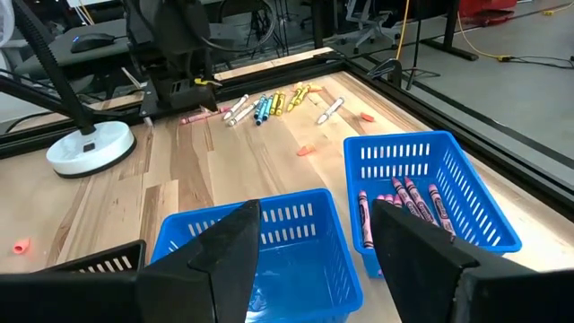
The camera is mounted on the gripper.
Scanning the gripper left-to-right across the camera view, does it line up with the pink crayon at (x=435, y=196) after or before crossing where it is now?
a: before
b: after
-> b
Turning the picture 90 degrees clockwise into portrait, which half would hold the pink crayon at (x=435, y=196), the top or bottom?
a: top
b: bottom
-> b
